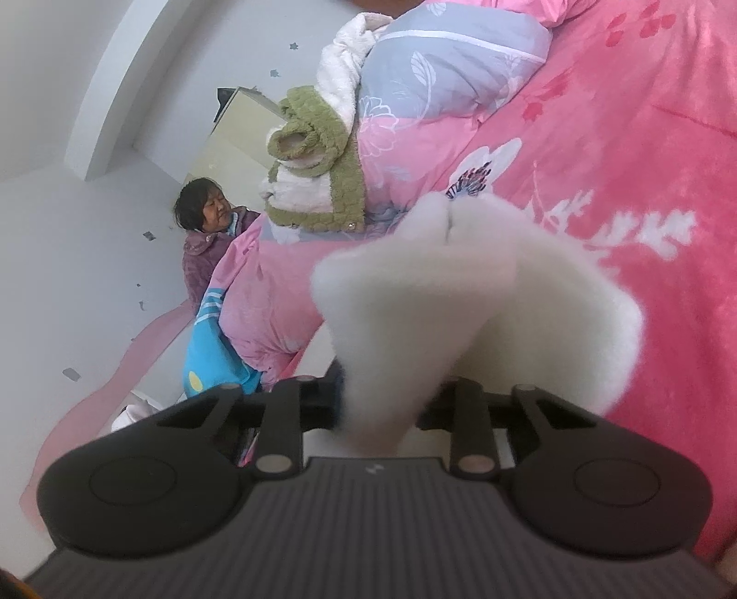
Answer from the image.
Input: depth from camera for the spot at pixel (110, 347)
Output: ~1.25 m
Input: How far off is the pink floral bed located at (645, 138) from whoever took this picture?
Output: ~0.15 m
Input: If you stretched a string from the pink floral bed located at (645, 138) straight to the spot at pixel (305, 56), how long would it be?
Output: ~2.71 m
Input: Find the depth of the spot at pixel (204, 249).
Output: ~1.20 m
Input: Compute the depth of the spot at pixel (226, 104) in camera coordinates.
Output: ~2.06 m
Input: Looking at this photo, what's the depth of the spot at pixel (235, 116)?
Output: ~2.10 m
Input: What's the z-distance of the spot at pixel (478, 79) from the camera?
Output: ~0.49 m
